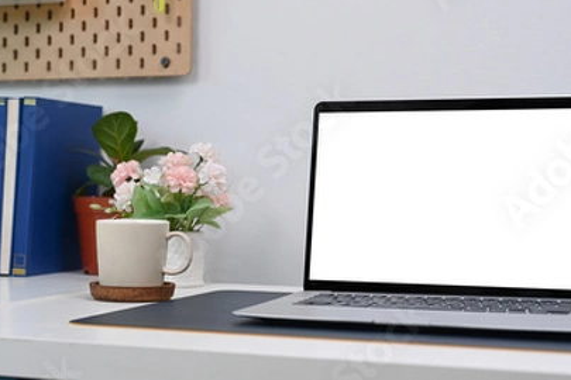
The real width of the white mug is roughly 0.11 m.
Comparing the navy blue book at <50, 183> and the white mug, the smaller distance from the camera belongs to the white mug.
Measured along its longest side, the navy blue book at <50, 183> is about 0.23 m.
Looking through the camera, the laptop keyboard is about 1.58 m away.
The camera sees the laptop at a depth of 1.68 m.
